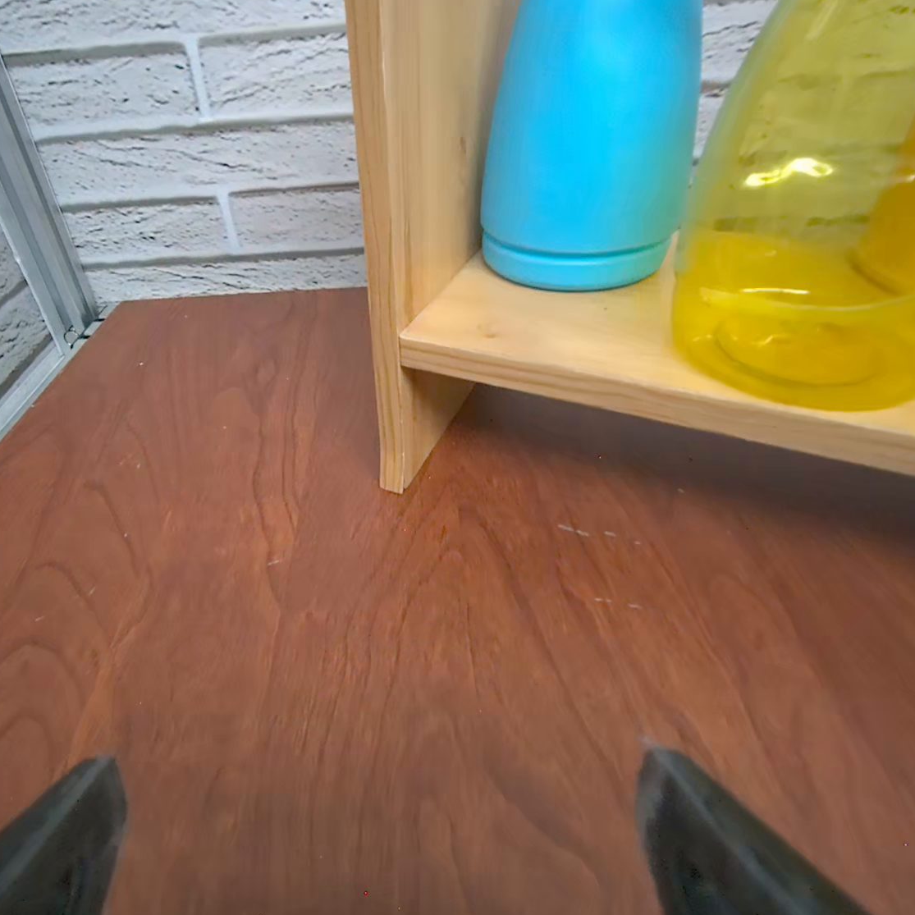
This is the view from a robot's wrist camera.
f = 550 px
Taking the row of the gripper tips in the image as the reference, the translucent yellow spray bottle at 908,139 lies above it.
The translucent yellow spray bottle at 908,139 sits 6.9 inches from the gripper's fingertips.
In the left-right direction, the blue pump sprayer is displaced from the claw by 3.0 inches to the right.
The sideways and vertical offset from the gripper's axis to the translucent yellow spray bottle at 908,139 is 4.8 inches to the right and 3.6 inches up.
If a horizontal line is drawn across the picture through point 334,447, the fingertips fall below it.
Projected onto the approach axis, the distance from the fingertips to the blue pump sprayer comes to 6.6 inches.
